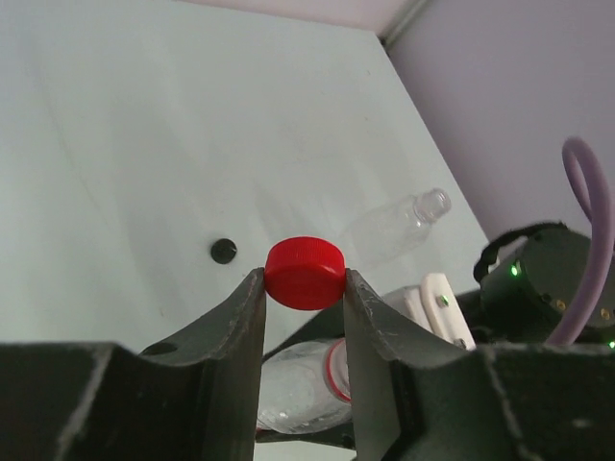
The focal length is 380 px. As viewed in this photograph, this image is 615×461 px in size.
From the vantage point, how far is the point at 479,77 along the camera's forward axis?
0.781 metres

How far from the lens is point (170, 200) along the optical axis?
0.451m

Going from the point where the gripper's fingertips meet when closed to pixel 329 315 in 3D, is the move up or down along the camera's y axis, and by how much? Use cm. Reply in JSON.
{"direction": "down", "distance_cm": 3.6}

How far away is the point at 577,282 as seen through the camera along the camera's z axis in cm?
19.2

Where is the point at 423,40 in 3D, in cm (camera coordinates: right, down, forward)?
(26.0, -44.5, 86.2)

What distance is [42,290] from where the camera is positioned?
1.150 ft

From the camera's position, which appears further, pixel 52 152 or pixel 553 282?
pixel 52 152

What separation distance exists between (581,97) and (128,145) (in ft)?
2.416

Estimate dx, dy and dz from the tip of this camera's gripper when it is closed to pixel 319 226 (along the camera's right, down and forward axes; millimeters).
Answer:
(15, -28, 401)

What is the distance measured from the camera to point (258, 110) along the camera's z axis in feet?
1.906

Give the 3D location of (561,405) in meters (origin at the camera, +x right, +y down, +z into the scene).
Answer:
(0.021, 0.014, 0.031)

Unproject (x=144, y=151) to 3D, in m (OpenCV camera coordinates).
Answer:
(-0.204, -0.101, 0.458)

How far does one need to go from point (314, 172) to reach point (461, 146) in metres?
0.430

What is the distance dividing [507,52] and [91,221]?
0.782 meters

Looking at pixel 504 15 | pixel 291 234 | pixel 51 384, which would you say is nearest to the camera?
pixel 51 384

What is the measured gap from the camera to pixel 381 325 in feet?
0.298

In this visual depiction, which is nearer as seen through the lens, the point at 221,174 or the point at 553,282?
the point at 553,282

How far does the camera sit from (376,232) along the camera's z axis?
41.4 cm

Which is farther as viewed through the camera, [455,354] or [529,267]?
[529,267]

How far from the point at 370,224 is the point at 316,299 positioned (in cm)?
28.4

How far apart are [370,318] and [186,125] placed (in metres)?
0.478

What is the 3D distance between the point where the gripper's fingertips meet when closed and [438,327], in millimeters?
61

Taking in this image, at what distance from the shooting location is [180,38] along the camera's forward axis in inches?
22.07

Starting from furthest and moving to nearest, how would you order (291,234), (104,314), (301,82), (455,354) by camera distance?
(301,82)
(291,234)
(104,314)
(455,354)

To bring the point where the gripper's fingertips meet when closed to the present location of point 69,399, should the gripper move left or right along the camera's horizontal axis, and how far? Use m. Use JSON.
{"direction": "left", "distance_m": 0.019}

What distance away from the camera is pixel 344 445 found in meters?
0.232

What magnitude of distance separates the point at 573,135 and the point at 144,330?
0.760 meters
